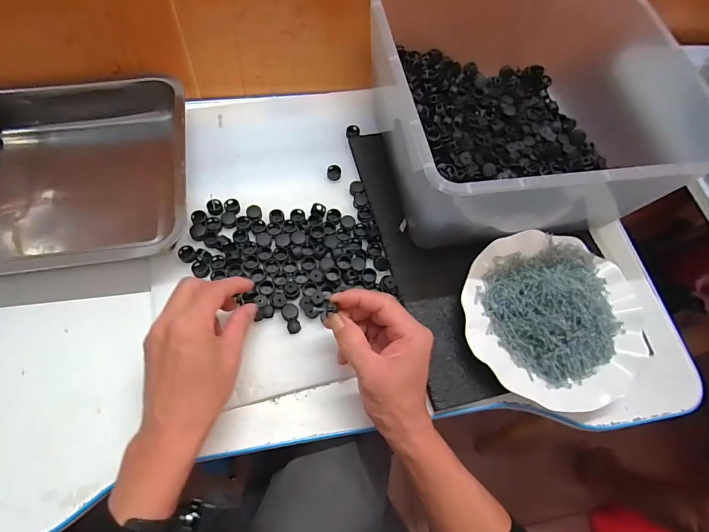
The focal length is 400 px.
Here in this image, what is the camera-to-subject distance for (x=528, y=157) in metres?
0.514

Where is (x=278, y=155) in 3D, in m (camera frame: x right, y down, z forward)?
(-0.097, -0.138, 0.507)

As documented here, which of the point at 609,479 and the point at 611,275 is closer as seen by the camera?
the point at 611,275

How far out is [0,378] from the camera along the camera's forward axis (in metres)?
0.356

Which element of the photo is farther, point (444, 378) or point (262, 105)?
point (262, 105)

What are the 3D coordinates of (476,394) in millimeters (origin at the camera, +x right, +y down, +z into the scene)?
(118, 125, 383)

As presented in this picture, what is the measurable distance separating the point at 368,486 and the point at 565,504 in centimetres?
90.0

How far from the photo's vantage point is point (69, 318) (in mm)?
393

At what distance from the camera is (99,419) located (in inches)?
13.93

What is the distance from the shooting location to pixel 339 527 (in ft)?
1.182

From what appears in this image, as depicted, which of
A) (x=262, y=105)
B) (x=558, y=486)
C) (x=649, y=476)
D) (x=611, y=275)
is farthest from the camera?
(x=558, y=486)

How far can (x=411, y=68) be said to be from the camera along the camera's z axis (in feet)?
1.649

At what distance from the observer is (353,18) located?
18.52 inches

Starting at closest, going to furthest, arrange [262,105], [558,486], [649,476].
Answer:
[262,105], [649,476], [558,486]

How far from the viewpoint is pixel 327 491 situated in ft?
1.215

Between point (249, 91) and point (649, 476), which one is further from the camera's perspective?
point (649, 476)

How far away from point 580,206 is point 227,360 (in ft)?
1.397

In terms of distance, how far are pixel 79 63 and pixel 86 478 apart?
1.498 feet

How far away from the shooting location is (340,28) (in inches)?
18.91

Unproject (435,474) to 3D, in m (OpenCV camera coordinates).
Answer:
(0.067, 0.173, 0.324)

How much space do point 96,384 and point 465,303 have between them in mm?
364

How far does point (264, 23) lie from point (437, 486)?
516mm

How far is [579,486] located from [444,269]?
91.6 centimetres
